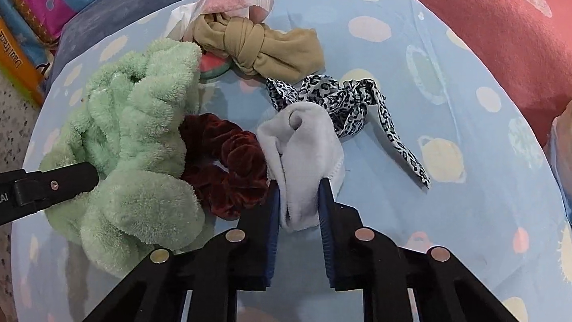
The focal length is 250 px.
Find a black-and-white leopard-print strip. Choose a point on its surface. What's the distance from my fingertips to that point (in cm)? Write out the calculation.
Where the fingertips would meet: pixel (302, 195), depth ≈ 12.9 cm
Black-and-white leopard-print strip: pixel (351, 102), depth ≈ 15.7 cm
Ahead = object depth − fingertip depth = 15.7 − 12.9 = 2.8 cm
Right of the fingertips ≈ 3.2 cm
Down from the fingertips ≈ -5.2 cm
Distance = √(ahead² + right² + down²) = √(2.8² + 3.2² + (-5.2)²) = 6.7 cm
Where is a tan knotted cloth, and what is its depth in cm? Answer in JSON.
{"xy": [258, 46], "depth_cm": 17.8}
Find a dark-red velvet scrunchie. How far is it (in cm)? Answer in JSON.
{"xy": [226, 162], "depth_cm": 14.9}
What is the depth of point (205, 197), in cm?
14.1
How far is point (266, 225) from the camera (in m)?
0.086
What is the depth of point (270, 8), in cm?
17.7
